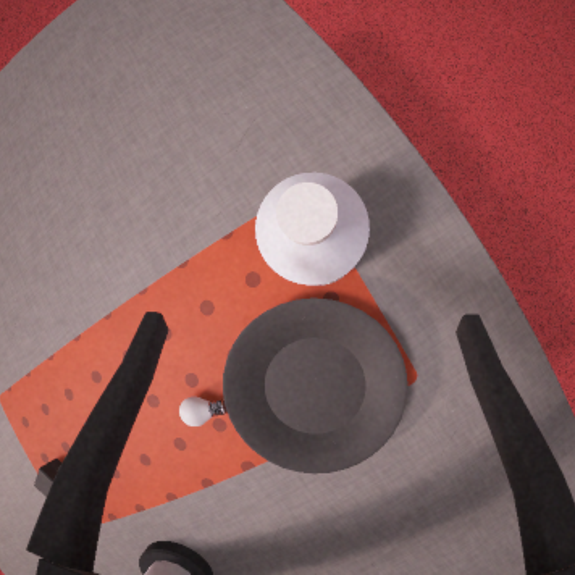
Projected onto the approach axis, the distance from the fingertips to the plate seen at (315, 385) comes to 8.9 cm.
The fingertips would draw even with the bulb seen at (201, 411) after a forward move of 6.1 cm.
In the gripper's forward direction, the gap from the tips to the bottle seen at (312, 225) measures 6.5 cm.
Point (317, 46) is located 33.2 cm from the end effector's fingertips.
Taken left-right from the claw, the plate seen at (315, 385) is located 0.4 cm right.
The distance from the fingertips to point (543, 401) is 32.1 cm.
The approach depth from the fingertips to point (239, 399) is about 7.4 cm.
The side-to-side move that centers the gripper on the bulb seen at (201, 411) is 9.8 cm left.
